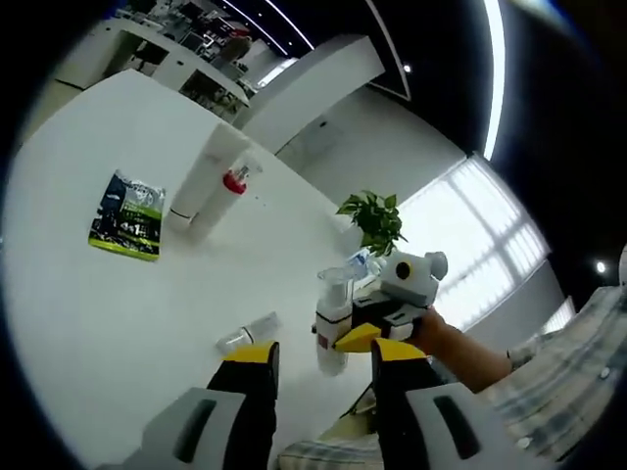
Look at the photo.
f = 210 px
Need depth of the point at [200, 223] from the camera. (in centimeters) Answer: The depth is 29.4 cm.
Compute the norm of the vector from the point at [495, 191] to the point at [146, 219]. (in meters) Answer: 3.091 m or so.
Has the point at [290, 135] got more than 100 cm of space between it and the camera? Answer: Yes.
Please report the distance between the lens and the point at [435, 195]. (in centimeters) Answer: 230.5 cm.
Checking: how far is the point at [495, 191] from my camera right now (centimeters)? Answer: That's 191.3 cm.
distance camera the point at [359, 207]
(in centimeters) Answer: It's about 111.3 cm away.
